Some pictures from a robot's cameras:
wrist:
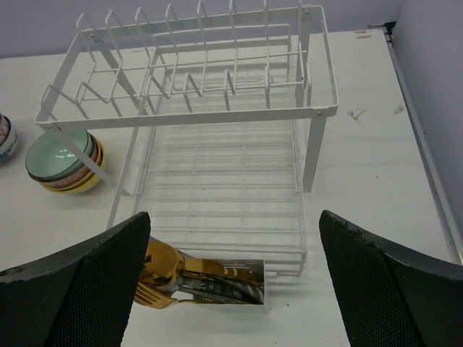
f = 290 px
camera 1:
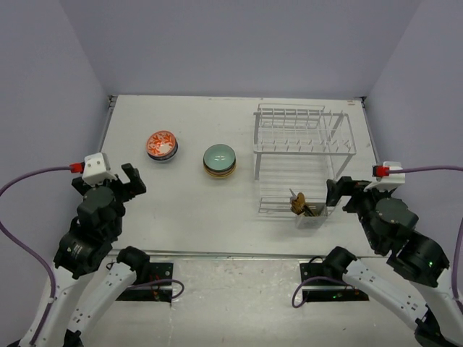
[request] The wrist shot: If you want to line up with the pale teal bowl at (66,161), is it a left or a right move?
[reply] Left
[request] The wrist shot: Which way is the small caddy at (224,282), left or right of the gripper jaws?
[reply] Left
